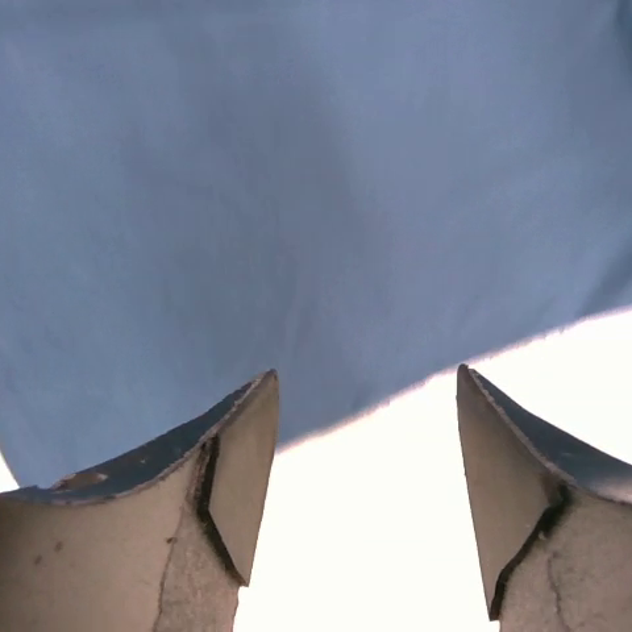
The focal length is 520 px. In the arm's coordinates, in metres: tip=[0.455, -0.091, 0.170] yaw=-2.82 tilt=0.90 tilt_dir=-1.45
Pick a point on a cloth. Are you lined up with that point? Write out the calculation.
Cloth: at (356, 196)
Going straight down, the gripper lands at: (303, 349)
Offset right in the image ~ 0.031 m
Offset up in the image ~ 0.089 m
Image right, in the arm's axes = (cos(yaw), sin(yaw)) = (cos(-2.82), sin(-2.82)) = (-0.949, -0.316)
Image up, in the arm's axes = (-sin(yaw), cos(yaw)) = (0.316, -0.949)
Move = offset right * image right + offset up * image up = 0.031 * (-0.949, -0.316) + 0.089 * (0.316, -0.949) = (-0.001, -0.094) m
Target = tip + move = (0.455, -0.091) + (-0.001, -0.094) = (0.454, -0.185) m
Distance to move = sqrt((-0.001)**2 + (-0.094)**2) = 0.094 m
Lined up (within 0.02 m)? 0.094 >= 0.02, so no
